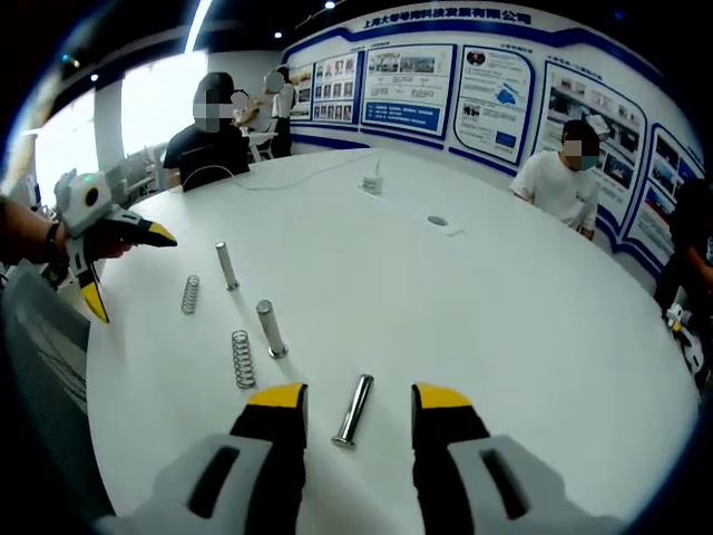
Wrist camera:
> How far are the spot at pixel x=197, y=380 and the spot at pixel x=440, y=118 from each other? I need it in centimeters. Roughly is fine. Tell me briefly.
I get 244 centimetres.
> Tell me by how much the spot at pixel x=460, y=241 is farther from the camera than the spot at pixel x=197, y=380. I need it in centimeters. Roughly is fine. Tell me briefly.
About 22 centimetres.
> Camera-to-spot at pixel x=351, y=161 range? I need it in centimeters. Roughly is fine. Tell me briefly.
It's 77 centimetres away.
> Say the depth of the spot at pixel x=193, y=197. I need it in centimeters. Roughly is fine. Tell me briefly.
It's roughly 47 centimetres from the lens.
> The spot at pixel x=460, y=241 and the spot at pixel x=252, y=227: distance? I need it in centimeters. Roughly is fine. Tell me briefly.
Close to 35 centimetres.
